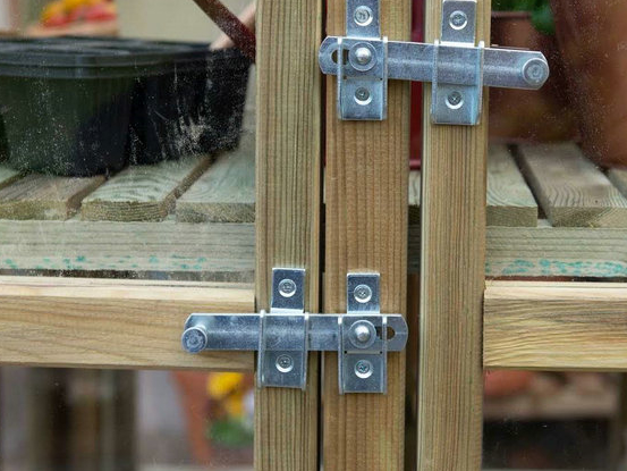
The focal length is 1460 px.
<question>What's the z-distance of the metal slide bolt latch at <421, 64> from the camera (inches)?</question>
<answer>34.9 inches</answer>
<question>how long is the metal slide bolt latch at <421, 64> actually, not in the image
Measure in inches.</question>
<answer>5.5 inches</answer>
